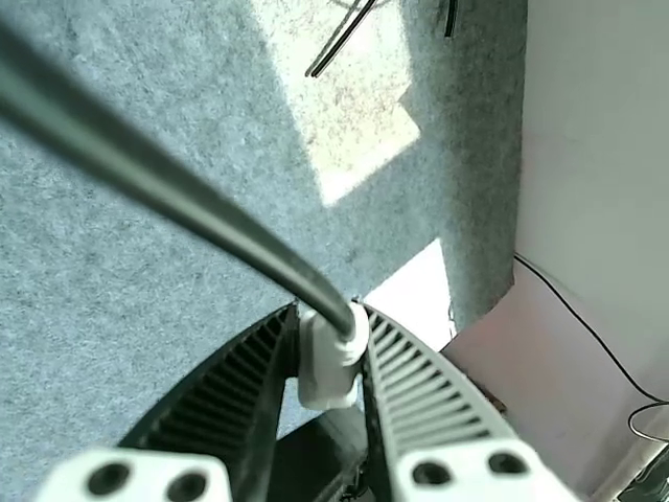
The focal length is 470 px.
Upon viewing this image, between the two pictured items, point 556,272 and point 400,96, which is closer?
point 400,96

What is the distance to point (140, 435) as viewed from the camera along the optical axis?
0.080m

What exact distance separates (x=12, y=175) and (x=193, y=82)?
0.108 metres

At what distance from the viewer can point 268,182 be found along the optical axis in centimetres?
35.4

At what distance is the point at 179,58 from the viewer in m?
0.267

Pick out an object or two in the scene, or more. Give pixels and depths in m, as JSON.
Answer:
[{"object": "small white two-prong plug", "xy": [329, 368], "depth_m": 0.116}]

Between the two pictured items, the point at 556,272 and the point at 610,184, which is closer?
the point at 610,184

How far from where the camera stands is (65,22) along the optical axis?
0.222 meters

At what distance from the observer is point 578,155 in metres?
0.508

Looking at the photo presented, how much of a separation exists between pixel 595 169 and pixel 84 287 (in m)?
0.492

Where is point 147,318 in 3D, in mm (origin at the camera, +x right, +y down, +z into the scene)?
(-132, 46, 334)

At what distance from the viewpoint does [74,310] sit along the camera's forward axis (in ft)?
0.957

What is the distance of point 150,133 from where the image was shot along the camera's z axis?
0.274 m

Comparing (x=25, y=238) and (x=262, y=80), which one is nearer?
(x=25, y=238)

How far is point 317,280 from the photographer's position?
8.8cm

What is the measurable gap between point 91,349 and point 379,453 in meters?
0.287

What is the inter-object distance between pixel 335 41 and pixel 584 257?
41.1 cm

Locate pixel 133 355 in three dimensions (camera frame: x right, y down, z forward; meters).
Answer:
(-0.145, 0.073, 0.340)
